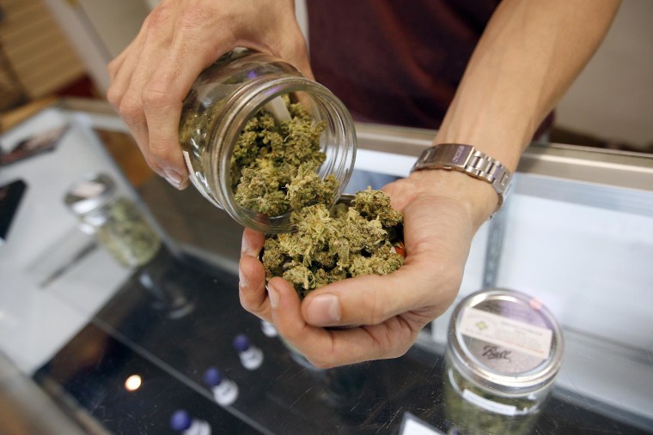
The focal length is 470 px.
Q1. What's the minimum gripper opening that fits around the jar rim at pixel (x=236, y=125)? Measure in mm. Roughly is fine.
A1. 86 mm

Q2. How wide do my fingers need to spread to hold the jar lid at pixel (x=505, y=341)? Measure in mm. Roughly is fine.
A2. 79 mm

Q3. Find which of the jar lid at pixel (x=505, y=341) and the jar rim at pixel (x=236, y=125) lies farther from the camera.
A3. the jar lid

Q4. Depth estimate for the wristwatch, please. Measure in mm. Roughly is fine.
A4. 323 mm

